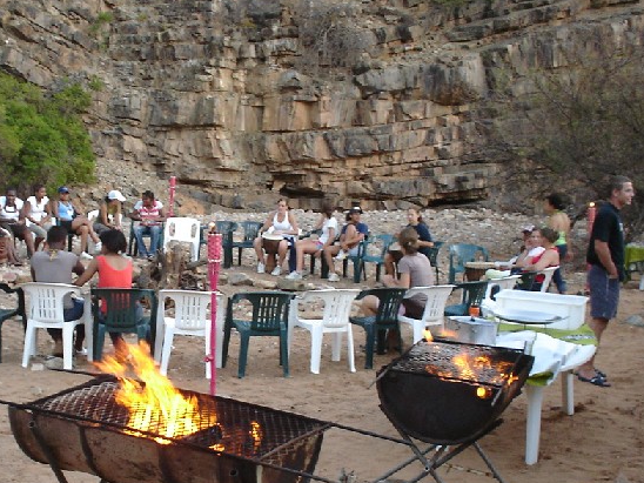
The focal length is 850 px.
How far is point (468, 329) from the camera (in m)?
6.312
